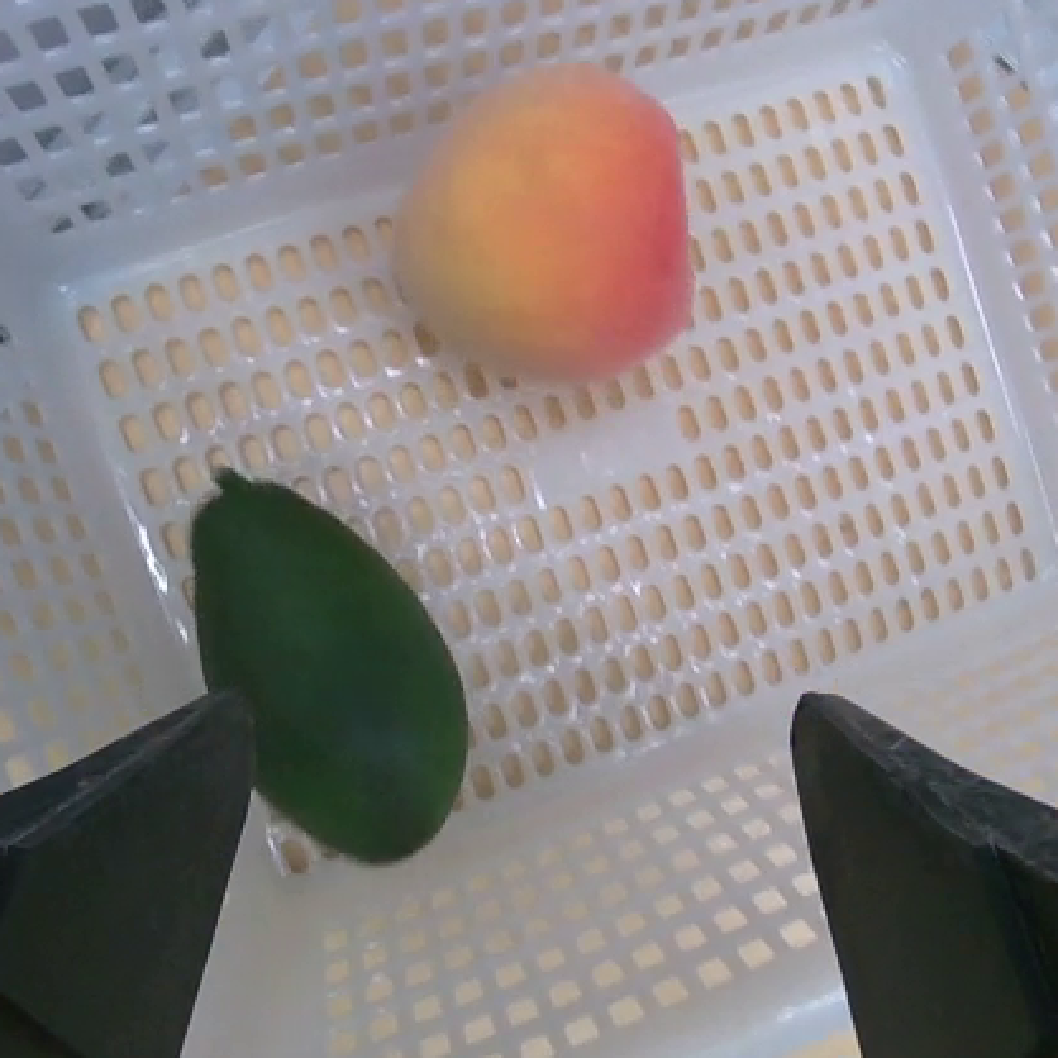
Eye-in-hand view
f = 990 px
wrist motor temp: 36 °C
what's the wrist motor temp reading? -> The wrist motor reads 36 °C.
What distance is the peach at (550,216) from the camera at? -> 22.7 cm
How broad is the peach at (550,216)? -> 7.6 cm
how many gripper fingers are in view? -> Two gripper fingers are in view.
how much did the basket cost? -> I can't tell the basket's price from the photo.
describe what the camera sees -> A white perforated plastic basket holds a peach-like fruit and a dark green oval fruit, with two dark gripper fingers at the lower edges.
